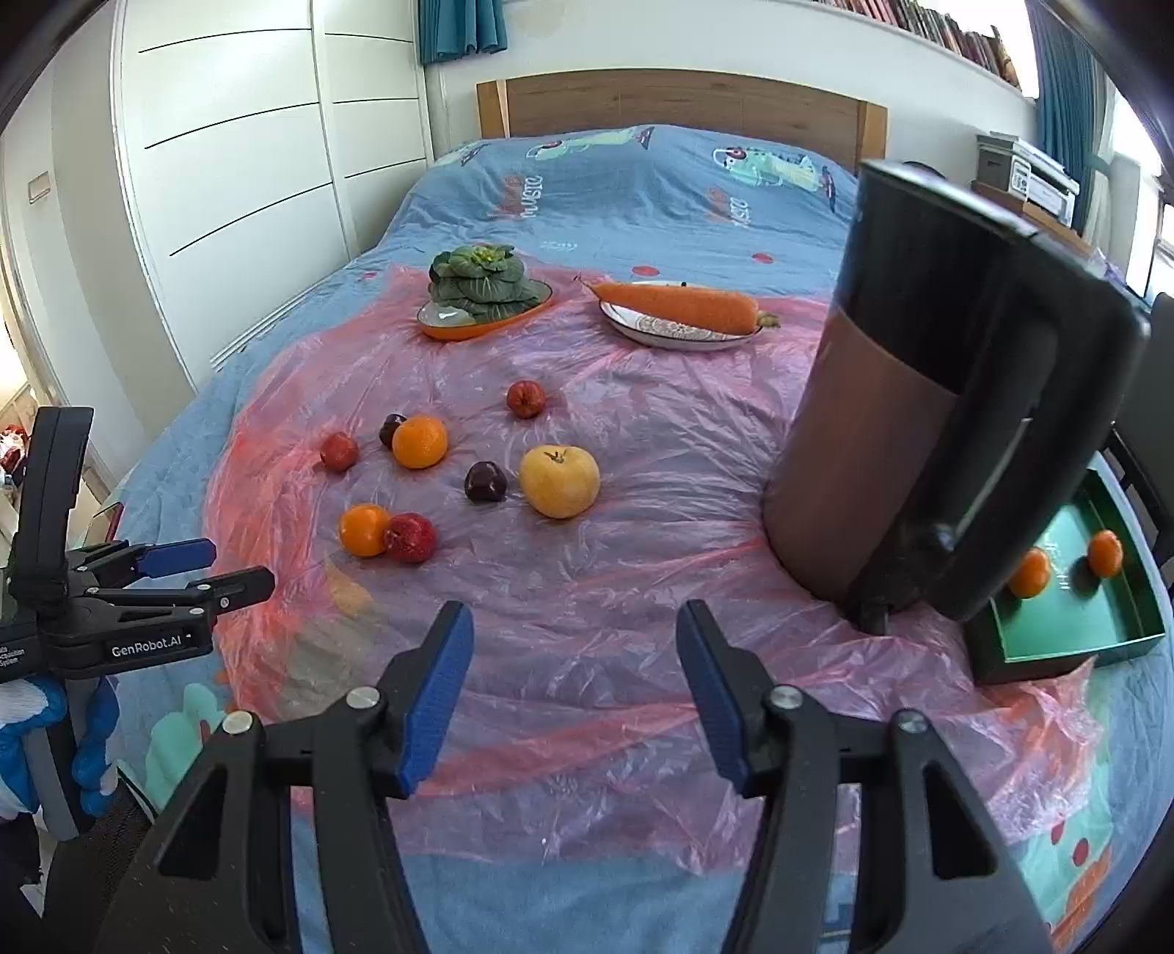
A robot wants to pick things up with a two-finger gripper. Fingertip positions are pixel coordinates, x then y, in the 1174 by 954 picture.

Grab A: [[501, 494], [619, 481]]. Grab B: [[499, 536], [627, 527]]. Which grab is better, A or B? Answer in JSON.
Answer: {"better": "A", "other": "misses"}

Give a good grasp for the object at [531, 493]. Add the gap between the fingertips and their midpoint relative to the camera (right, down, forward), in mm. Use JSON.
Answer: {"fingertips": [[507, 482], [615, 483]], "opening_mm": 73, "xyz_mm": [-9, -7, 303]}

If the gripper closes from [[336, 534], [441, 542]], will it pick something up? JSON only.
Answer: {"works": true}

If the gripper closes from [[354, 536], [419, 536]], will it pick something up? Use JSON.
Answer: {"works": false, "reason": "too_narrow"}

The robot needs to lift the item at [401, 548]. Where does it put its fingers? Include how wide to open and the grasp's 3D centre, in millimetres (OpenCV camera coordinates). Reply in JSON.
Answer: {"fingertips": [[337, 534], [441, 539]], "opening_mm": 84, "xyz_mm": [-127, 30, 285]}

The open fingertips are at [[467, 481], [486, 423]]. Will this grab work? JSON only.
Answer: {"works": false, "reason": "finger_hits_object"}

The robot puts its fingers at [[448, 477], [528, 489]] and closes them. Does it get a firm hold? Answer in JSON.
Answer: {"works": false, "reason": "blocked"}

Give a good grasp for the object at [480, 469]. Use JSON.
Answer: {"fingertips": [[476, 519], [489, 451]]}

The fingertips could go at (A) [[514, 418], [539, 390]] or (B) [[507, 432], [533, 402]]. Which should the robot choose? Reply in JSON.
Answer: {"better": "A", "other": "finger_hits_object"}

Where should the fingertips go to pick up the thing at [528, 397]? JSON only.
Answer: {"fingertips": [[497, 409], [558, 397]]}

